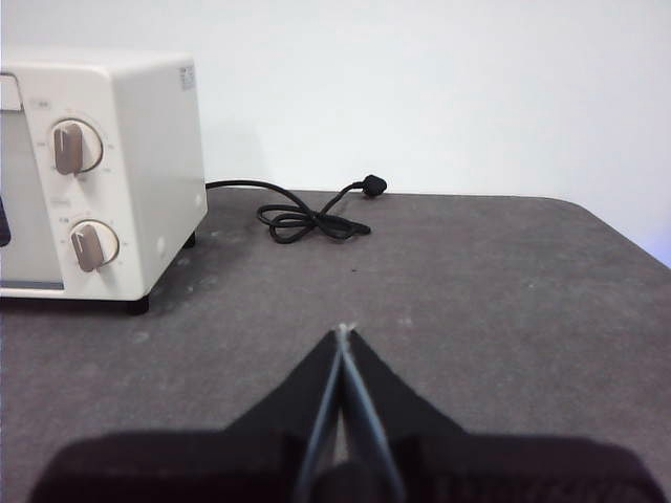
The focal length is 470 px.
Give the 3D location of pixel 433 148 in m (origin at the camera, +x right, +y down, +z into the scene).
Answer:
(0.142, -0.161, 0.748)

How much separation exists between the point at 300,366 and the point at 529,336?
363mm

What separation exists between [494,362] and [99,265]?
32.1 centimetres

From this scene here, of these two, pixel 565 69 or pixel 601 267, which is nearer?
pixel 601 267

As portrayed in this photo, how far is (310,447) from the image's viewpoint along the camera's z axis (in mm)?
79

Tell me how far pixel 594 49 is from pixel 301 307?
58.1 centimetres

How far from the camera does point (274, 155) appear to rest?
74.3cm

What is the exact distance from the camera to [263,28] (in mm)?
662

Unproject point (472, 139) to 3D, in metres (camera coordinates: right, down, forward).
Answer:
(0.201, -0.173, 0.743)

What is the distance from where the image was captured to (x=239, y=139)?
0.73 m

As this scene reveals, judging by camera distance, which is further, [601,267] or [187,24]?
[187,24]

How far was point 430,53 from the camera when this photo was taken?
686 millimetres

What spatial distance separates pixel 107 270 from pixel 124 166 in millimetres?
87

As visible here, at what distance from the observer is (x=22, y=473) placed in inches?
10.54

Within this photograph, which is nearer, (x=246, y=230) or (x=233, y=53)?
(x=246, y=230)

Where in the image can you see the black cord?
(309, 217)

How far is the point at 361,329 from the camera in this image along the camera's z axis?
41.5 centimetres

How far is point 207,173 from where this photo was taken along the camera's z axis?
74.9 centimetres
